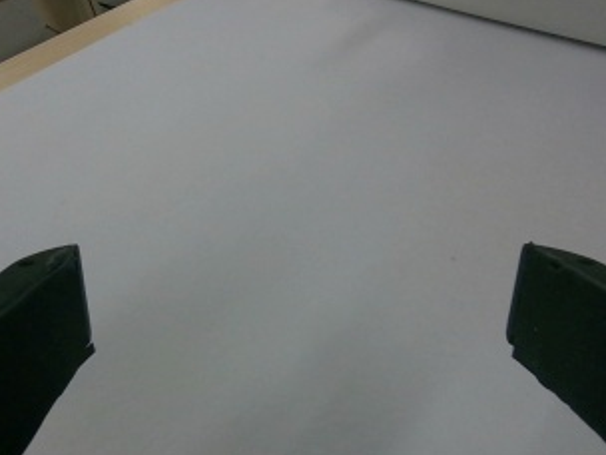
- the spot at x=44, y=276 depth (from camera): 7.0 centimetres
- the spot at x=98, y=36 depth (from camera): 40.9 centimetres
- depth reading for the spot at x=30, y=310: 6.5 centimetres
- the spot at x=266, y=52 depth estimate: 35.0 centimetres
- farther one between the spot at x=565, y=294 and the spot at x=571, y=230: The spot at x=571, y=230
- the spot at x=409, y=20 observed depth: 37.3 centimetres
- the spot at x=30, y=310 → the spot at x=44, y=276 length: 0.7 centimetres
